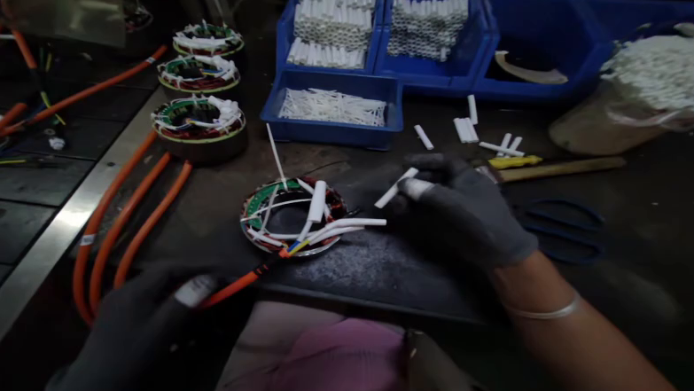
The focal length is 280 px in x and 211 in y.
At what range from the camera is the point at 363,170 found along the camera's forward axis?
0.416m

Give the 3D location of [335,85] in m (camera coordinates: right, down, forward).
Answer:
(-0.022, -0.246, 0.468)

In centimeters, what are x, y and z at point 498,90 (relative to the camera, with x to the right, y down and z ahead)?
(23.4, -21.8, 46.4)

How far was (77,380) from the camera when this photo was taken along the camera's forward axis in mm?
194

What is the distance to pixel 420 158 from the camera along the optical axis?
29.0 centimetres

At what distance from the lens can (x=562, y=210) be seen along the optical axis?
0.410 metres

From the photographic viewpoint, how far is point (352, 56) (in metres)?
0.469

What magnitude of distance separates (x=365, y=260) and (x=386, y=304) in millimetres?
68

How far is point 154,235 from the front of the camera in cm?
33.3

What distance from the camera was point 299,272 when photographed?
0.335 meters

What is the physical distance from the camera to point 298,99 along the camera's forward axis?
449 millimetres

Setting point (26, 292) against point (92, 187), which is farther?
point (92, 187)

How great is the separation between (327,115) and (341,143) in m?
0.071

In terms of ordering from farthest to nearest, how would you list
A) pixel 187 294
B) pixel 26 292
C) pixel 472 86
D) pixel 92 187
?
1. pixel 472 86
2. pixel 92 187
3. pixel 26 292
4. pixel 187 294

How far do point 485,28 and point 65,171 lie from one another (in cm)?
68.8

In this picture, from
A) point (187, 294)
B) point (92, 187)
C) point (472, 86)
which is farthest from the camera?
point (472, 86)

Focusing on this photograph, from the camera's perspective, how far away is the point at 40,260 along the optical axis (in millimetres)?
311

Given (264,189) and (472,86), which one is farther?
(472,86)

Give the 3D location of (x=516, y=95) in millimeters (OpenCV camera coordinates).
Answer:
(265, -212, 473)

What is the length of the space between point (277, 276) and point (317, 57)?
0.450 m

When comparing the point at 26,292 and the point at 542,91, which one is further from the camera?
the point at 542,91

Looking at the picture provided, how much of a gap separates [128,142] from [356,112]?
0.360 m

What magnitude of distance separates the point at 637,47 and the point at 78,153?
745 mm
